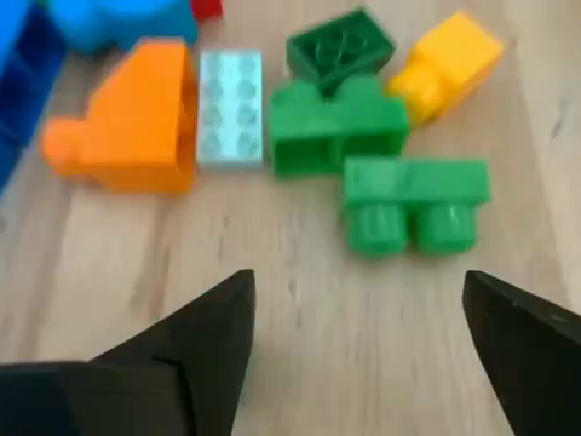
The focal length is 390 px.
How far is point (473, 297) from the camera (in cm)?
10.0
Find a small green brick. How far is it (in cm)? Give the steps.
Pixel: (345, 47)
Edges: (294, 73), (381, 31)
Size in pixels = sqrt((381 - 294)^2 + (73 - 31)^2) = 97 px
True size: about 5.1 cm
Distance from the camera = focal length * true size / size in pixels = 390 * 5.1 / 97 = 20.5 cm
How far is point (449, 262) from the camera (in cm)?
18.7
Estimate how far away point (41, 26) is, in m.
0.18
